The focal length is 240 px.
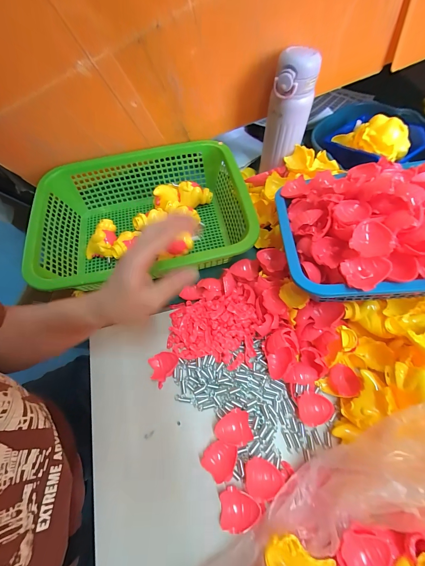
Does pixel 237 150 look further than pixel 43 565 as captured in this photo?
Yes

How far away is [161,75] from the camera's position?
0.37m

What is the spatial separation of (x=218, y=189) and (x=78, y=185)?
10.74 inches

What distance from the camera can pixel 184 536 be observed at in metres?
0.28

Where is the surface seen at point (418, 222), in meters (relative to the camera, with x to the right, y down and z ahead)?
(0.206, -0.061, 0.247)

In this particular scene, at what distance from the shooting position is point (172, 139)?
0.47 m

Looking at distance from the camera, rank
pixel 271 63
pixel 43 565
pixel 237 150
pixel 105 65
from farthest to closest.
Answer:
1. pixel 237 150
2. pixel 271 63
3. pixel 105 65
4. pixel 43 565

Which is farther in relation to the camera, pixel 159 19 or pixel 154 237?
pixel 159 19

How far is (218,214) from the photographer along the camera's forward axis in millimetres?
487

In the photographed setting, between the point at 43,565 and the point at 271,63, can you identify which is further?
the point at 271,63

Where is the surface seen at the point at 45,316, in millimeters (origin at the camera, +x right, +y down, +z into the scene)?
(-195, 39, 281)

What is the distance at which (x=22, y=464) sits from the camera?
0.23 metres

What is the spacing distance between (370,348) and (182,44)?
48.8 cm

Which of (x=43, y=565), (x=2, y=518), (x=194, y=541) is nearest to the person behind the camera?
(x=2, y=518)

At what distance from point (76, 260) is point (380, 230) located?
1.531 feet

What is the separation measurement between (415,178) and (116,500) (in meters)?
0.54

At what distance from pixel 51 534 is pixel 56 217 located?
43.3 centimetres

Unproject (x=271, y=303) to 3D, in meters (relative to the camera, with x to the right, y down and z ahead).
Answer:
(0.083, 0.028, 0.345)

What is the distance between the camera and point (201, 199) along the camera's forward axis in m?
0.48

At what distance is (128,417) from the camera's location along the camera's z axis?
33.6cm

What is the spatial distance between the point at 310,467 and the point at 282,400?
0.07m

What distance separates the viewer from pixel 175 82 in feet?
1.25

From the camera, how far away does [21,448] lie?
23.6cm
